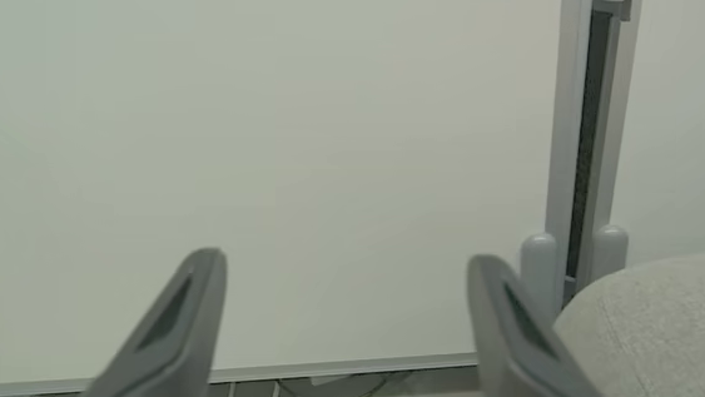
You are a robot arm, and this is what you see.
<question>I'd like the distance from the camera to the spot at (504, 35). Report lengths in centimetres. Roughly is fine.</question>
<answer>Around 60 centimetres</answer>
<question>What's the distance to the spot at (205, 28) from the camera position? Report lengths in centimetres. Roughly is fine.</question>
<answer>Around 59 centimetres</answer>
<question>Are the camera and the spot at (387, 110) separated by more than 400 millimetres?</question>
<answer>Yes</answer>
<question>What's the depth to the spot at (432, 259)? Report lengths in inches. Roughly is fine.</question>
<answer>Around 27 inches</answer>
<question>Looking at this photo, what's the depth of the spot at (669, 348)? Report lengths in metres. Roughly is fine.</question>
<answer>Around 0.34 metres</answer>
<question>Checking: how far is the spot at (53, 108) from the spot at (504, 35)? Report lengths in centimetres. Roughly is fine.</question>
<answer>Around 45 centimetres</answer>
